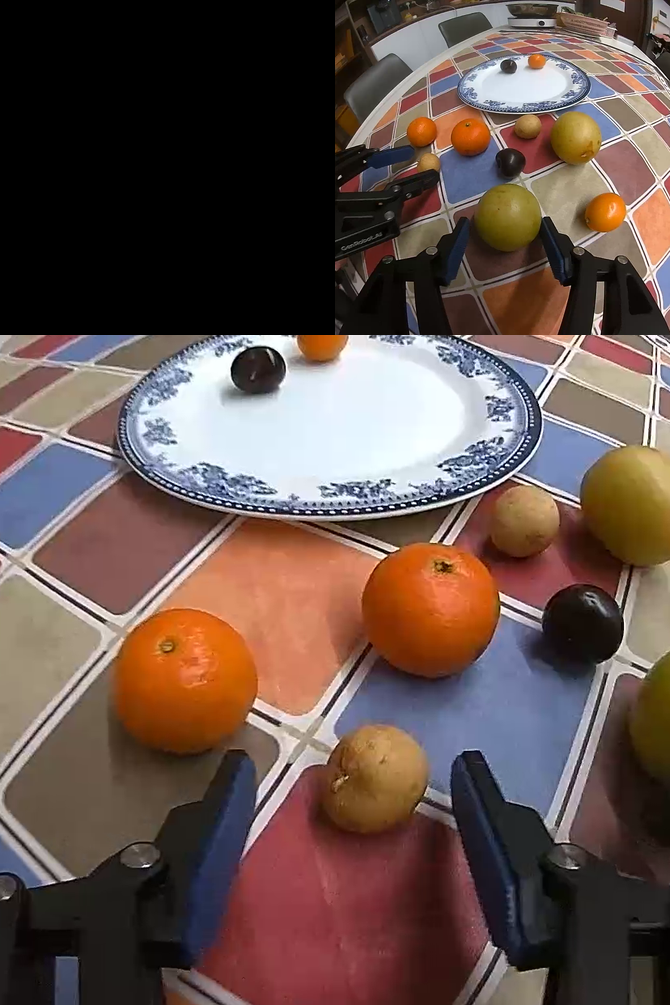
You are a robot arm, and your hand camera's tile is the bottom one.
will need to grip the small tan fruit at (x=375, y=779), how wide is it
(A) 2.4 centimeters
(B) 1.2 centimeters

(A)

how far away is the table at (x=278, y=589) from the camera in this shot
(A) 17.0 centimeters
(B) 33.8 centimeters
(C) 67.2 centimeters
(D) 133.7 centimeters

(A)

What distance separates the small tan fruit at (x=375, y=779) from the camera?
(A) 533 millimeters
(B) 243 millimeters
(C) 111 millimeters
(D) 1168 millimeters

(C)

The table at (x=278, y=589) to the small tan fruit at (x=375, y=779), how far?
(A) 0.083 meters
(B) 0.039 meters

(A)

